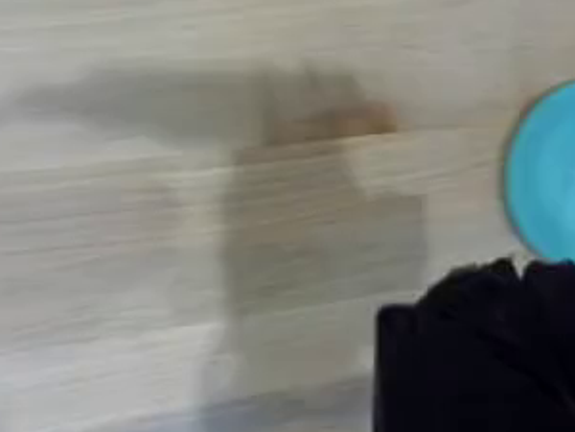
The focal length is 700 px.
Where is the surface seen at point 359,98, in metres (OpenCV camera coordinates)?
(0.041, -0.066, 0.391)

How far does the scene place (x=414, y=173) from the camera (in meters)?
0.399

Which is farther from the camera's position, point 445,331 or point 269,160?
point 269,160

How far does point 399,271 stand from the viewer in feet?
1.320

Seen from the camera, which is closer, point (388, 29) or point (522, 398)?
point (522, 398)

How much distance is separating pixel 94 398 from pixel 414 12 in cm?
27.4

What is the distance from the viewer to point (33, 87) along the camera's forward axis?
36.8 cm

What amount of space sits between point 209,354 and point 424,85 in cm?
19.3

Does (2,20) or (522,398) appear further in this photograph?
(2,20)

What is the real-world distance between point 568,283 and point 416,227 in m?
0.235

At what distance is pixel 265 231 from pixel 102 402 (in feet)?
0.412

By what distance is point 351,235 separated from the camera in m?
0.396

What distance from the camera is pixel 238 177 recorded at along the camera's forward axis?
385 mm

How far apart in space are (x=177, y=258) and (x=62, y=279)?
0.059 m

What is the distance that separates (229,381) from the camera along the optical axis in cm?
39.4

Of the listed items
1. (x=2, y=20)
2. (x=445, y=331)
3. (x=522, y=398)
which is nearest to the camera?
(x=522, y=398)

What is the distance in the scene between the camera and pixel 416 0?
39.0cm

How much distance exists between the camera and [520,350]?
5.84 inches

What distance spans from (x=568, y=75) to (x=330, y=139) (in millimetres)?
151

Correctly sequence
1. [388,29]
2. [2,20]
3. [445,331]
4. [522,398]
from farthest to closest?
[388,29] > [2,20] > [445,331] > [522,398]

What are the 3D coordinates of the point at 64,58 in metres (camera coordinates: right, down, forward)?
(-0.112, -0.080, 0.369)

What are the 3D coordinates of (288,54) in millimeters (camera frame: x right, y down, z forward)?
(1, -88, 384)

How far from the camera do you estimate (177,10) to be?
37.5 centimetres
